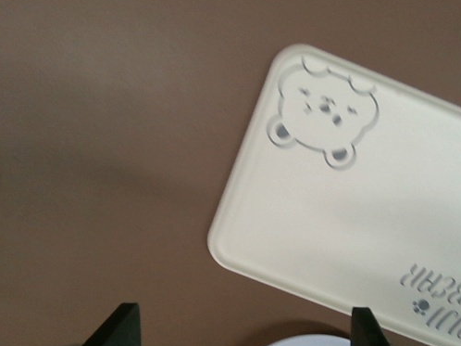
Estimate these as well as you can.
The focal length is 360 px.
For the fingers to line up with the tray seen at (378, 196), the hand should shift 136 mm to the right.
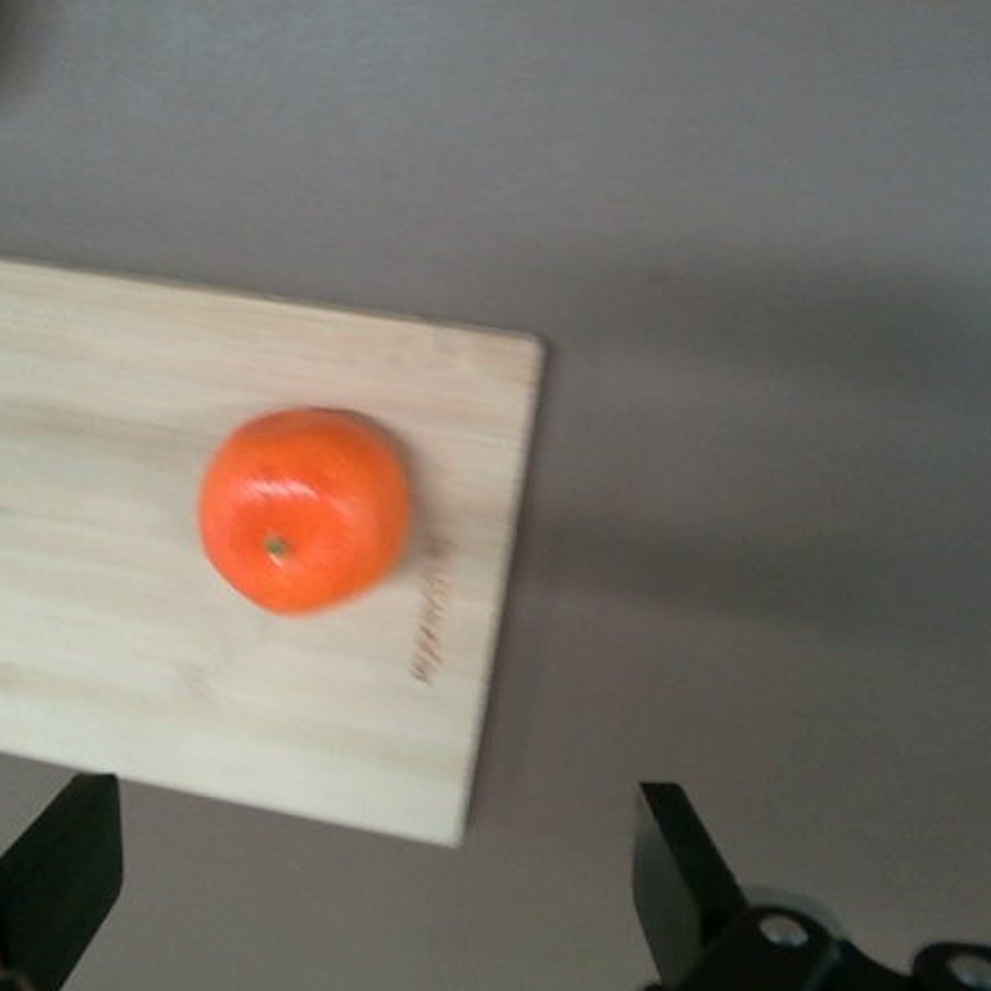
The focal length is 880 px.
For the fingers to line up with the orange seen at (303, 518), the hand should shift 34 mm to the left.
